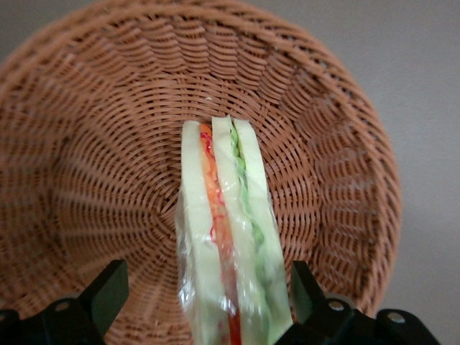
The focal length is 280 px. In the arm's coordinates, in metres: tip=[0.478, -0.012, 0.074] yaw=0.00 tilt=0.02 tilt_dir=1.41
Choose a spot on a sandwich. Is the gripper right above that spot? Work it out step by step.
Sandwich: pixel (233, 289)
Where the gripper would land: (211, 265)
Error right in the picture ≈ 0.013 m
Error up in the picture ≈ -0.001 m
Picture right, in the arm's axes = (cos(yaw), sin(yaw)) = (cos(0.00), sin(0.00)) = (1.000, 0.000)
Picture up, in the arm's axes = (-sin(yaw), cos(yaw)) = (0.000, 1.000)
Move = error right × picture right + error up × picture up = 0.013 × (1.000, 0.000) + (-0.001) × (0.000, 1.000) = (0.013, -0.001) m
New position = tip + move = (0.478, -0.012) + (0.013, -0.001) = (0.491, -0.013) m
Length of the move = √(0.013² + (-0.001)²) = 0.013 m
Lined up (within 0.02 m)? 0.013 < 0.02, so yes
